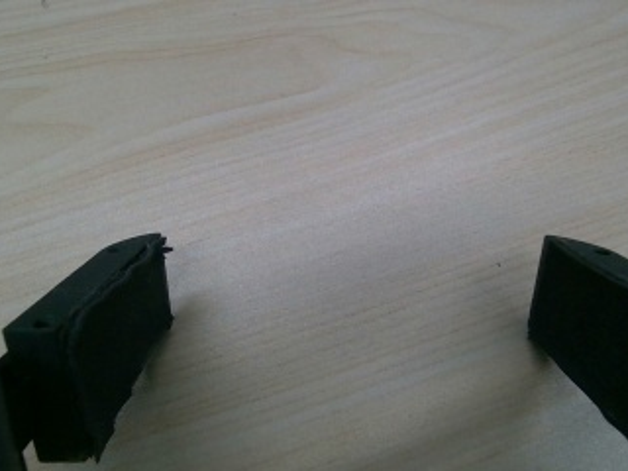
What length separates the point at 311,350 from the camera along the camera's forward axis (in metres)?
0.099

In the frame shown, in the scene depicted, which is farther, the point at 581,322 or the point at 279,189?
the point at 279,189

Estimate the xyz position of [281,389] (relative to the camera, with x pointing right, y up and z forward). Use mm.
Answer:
(-7, -35, 95)

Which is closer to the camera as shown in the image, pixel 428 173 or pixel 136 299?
pixel 136 299

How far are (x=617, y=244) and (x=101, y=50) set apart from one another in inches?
6.69

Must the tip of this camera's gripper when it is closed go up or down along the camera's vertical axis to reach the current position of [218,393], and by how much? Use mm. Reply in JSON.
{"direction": "down", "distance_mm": 28}

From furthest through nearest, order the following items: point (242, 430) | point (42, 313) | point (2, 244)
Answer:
point (2, 244), point (242, 430), point (42, 313)

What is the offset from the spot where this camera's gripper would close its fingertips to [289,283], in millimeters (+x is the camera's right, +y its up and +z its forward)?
(-15, -4, -7)

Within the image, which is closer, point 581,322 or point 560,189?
point 581,322

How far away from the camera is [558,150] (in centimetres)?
12.5

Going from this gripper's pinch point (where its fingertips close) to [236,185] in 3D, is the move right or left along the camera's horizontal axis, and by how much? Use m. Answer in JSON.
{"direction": "left", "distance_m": 0.031}

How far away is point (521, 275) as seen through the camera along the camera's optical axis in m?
0.107

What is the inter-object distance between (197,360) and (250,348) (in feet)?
0.041

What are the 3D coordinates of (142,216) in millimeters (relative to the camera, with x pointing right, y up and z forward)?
(-47, 5, 115)

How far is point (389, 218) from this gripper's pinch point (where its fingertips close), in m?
0.016

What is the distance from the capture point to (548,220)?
11.5cm

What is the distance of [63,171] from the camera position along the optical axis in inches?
4.81

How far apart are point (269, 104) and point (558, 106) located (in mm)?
90

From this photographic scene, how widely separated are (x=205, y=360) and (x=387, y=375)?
4.2 centimetres

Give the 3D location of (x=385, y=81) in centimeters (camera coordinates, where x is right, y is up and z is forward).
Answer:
(2.3, 5.0, 13.8)

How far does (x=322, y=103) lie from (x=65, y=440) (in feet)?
0.357

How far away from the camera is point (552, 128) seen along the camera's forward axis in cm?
12.9

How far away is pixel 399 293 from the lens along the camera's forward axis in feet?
0.346

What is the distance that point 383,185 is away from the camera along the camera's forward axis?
120 mm

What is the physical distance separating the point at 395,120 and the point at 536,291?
67 mm

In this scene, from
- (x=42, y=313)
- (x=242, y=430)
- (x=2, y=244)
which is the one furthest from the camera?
(x=2, y=244)

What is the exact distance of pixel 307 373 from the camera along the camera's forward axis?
0.318ft
